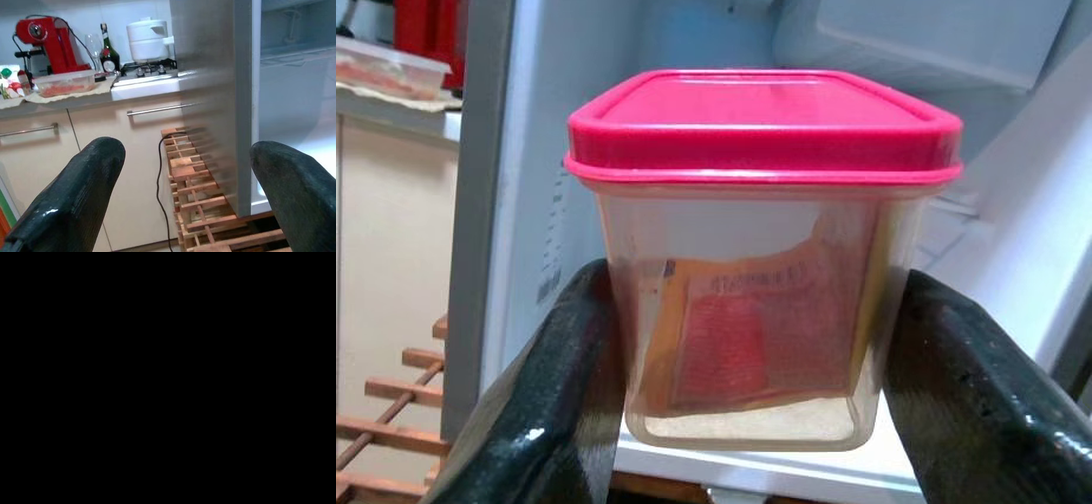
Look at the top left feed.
Which has the larger depth value, pixel (x=272, y=143) or pixel (x=120, y=133)?
A. pixel (x=272, y=143) B. pixel (x=120, y=133)
B
Which has the larger depth value, the counter seen at (x=79, y=96) or pixel (x=11, y=205)?
A. the counter seen at (x=79, y=96) B. pixel (x=11, y=205)
B
Which has the larger depth value, pixel (x=52, y=150) or pixel (x=254, y=16)?
A. pixel (x=52, y=150) B. pixel (x=254, y=16)
A
Which has the larger depth value, pixel (x=164, y=97) or pixel (x=32, y=10)?
A. pixel (x=164, y=97) B. pixel (x=32, y=10)
B
Checking: how far is pixel (x=32, y=10) from the counter seen at (x=79, y=96)?
A. 33.5cm B. 63.2cm
B
For the log: distance between pixel (x=11, y=205) and pixel (x=272, y=143)?
A. 62.3cm B. 97.1cm
B
